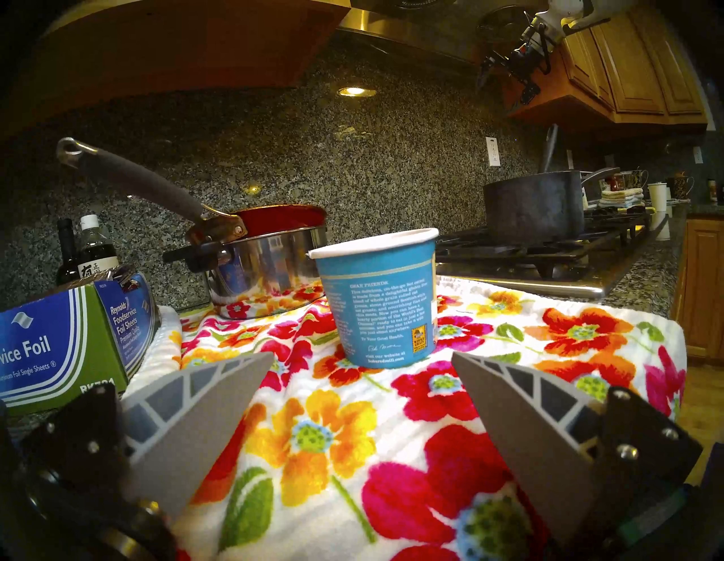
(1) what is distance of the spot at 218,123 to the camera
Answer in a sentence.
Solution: The camera is separated from the spot at 218,123 by 53.9 centimeters.
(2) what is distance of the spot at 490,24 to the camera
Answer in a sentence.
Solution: The camera is separated from the spot at 490,24 by 68.9 centimeters.
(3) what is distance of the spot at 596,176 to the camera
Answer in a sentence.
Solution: The camera is separated from the spot at 596,176 by 41.4 centimeters.
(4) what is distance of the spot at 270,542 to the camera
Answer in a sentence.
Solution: The camera is separated from the spot at 270,542 by 7.3 centimeters.
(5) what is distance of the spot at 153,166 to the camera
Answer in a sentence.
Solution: The camera is separated from the spot at 153,166 by 48.4 centimeters.
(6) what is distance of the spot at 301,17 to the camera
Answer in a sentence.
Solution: The camera is separated from the spot at 301,17 by 37.5 centimeters.
